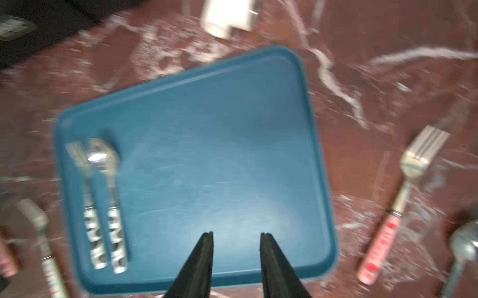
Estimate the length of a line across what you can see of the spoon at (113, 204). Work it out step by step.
True size ≈ 17.5 cm
Edge pixels: (99, 138), (127, 265)
Size in the image = √((127 - 99)² + (265 - 138)²) = 130 px
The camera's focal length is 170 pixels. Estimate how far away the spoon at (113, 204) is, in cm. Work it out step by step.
Depth = focal length × true size / size in the image = 170 × 17.5 / 130 = 22.9 cm
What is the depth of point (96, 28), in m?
0.267
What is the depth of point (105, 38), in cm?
26.4
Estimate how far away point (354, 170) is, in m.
0.207
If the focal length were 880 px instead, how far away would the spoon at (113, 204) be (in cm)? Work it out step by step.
Depth = focal length × true size / size in the image = 880 × 17.5 / 130 = 118.5 cm
